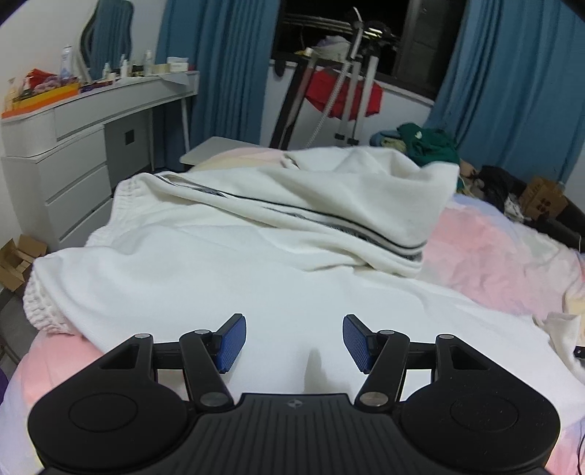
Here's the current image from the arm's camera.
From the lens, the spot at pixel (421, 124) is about 1586 millimeters away.
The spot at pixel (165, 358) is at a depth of 86 millimeters.
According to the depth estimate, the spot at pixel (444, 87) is 1331 millimeters from the camera.
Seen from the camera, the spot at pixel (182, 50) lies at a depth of 1382 millimeters.
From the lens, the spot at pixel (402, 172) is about 401 millimeters away.
